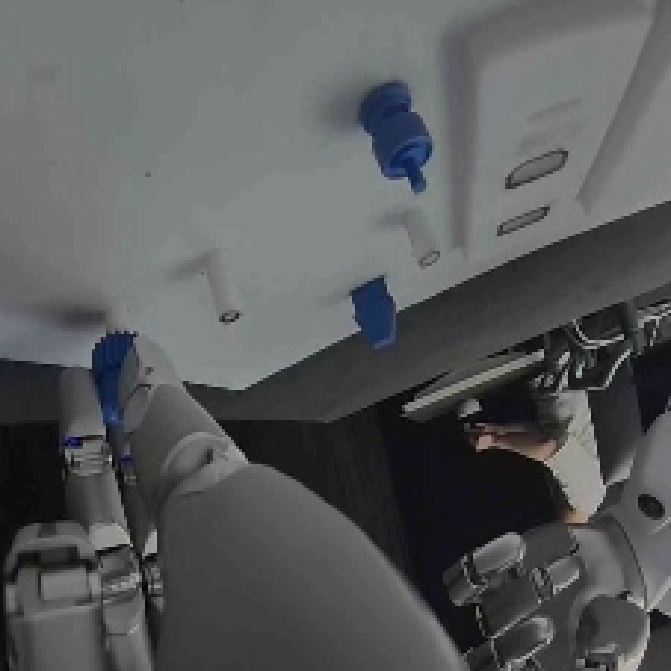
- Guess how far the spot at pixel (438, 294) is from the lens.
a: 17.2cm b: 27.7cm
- b
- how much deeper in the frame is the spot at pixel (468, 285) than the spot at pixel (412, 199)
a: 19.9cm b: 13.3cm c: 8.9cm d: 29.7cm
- b
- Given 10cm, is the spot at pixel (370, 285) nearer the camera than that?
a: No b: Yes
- a
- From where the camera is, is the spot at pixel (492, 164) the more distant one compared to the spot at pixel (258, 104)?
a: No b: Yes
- b
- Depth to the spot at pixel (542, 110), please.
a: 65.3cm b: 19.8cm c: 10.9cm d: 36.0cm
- c
